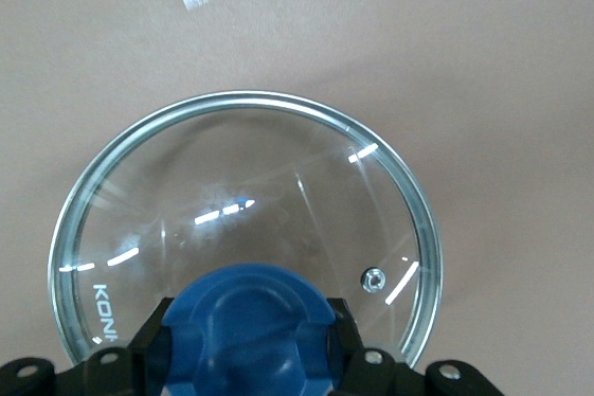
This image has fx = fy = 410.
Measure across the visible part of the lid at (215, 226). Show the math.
Actual size ≈ 17.1 cm
Edge pixels: (58, 225), (436, 229)
Size in the image = √((436 − 58)² + (229 − 225)²) = 378 px
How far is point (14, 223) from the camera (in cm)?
24.1
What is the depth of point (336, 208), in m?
0.243
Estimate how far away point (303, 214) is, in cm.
24.3
